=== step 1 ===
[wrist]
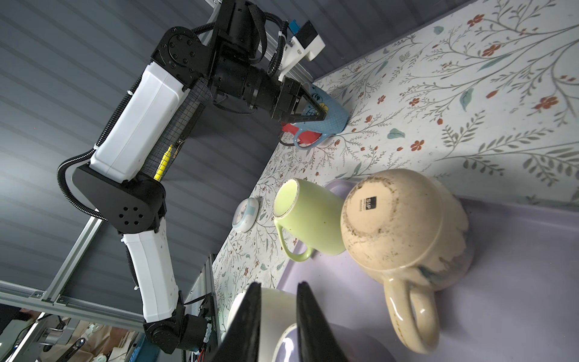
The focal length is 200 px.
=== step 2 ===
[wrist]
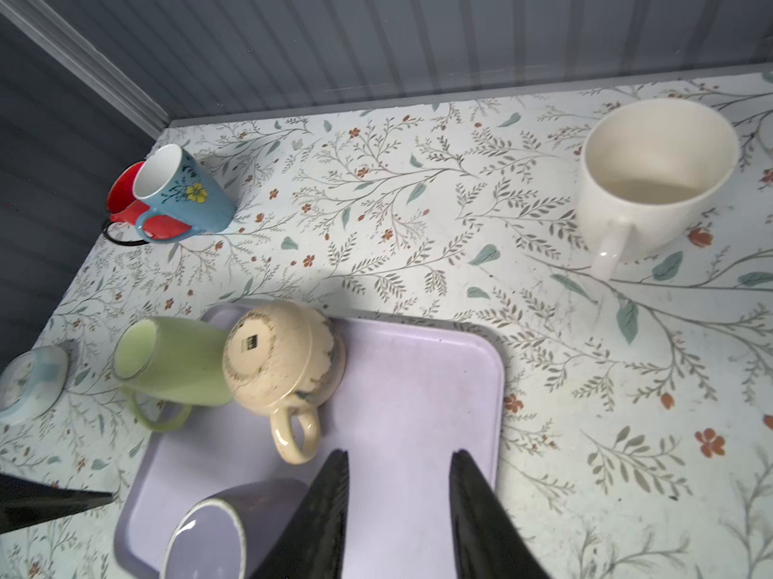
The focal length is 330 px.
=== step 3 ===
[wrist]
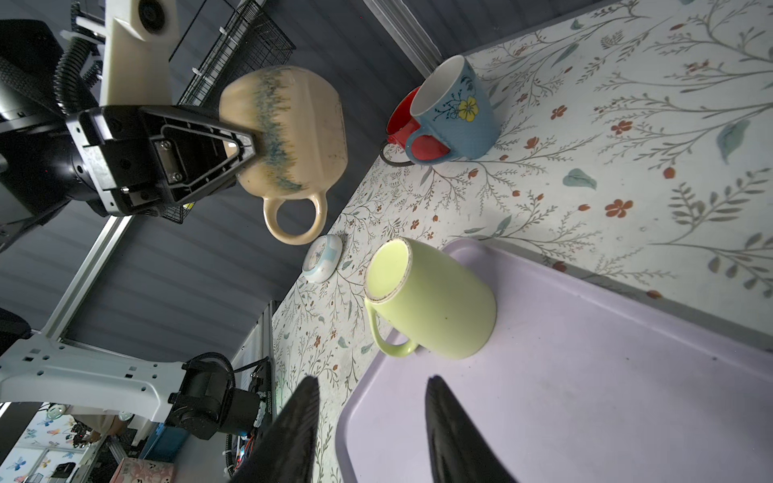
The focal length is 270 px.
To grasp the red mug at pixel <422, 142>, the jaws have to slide right.
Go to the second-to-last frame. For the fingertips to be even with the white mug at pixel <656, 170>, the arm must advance 0.21 meters.
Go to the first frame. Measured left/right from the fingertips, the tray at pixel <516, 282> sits 0.18 meters to the right.
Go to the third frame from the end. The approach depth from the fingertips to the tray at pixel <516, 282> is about 0.04 meters.
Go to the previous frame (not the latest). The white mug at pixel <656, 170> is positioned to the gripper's right.
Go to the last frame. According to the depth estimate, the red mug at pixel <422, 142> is 0.37 meters from the camera.
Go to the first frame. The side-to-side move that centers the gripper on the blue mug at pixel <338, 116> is 0.12 meters to the right.
